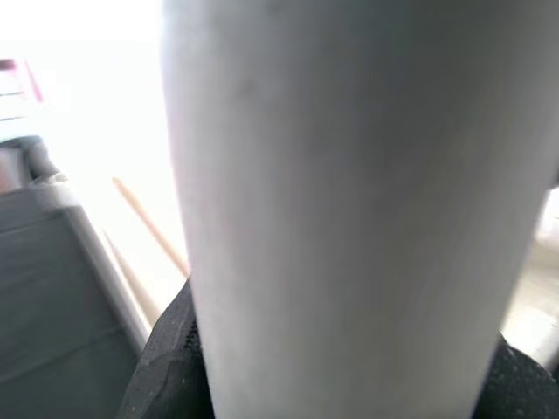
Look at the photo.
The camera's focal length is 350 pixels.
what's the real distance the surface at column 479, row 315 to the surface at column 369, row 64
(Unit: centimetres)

about 4.3 cm

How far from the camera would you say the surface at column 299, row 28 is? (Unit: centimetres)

about 3.8 cm

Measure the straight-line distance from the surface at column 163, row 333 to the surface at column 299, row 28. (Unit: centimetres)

about 5.6 cm

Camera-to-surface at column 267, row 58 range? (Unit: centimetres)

about 4.0 cm

